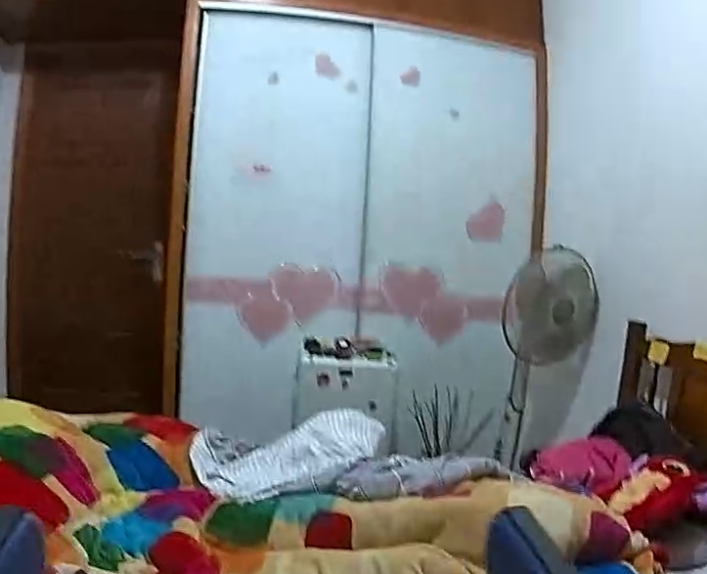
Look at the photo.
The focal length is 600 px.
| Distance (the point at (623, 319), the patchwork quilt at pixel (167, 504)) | 1.64 metres |
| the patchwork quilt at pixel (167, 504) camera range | 1.00 metres |
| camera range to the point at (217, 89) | 2.28 metres |
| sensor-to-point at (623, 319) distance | 1.97 metres |
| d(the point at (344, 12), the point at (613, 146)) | 1.18 metres |
